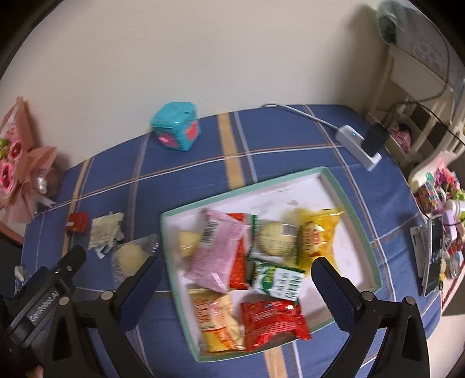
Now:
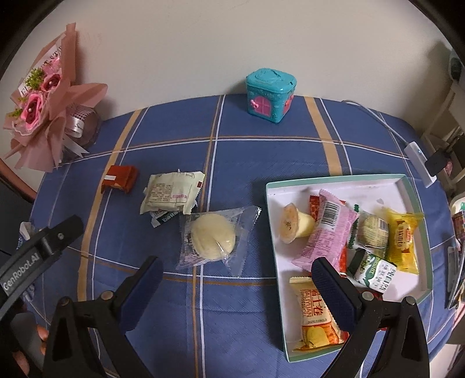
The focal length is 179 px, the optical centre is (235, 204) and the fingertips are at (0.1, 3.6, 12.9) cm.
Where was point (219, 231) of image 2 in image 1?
[133, 257]
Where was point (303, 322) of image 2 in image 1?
[200, 328]
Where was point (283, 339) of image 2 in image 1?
[187, 342]
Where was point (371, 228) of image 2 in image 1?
[270, 236]
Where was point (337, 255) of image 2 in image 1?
[212, 269]
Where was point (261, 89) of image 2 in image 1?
[160, 127]
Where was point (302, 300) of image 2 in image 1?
[195, 308]
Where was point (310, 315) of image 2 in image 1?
[202, 321]
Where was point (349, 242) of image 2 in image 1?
[248, 253]
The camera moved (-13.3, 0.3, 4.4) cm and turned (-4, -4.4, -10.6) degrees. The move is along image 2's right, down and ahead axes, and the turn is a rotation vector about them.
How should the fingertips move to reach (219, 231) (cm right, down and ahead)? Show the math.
Match in image 1: (133, 257)
Lens distortion: too large to triangulate
Depth ~ 20.0 cm
Right of the camera = (x - centre x) * depth / focal length = (219 - 235) * 20.0 / 179 = -1.8 cm
Down from the camera = (y - centre y) * depth / focal length = (231 - 204) * 20.0 / 179 = 3.0 cm
Offset = (right, down, depth) - fingertips = (-1.8, 3.0, 20.0) - (0.1, 3.6, 12.9) = (-1.9, -0.6, 7.1) cm
Is that point where the fingertips would close? no
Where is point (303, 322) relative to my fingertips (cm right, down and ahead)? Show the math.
Match in image 1: (200, 328)
Lens distortion: too large to triangulate
Depth ~ 15.5 cm
Right of the camera ~ 7.5 cm
Down from the camera ~ 13.0 cm
Offset = (right, down, depth) - fingertips = (7.5, 13.0, 15.5) - (0.1, 3.6, 12.9) = (7.4, 9.4, 2.6) cm
Is that point where the fingertips would close? no
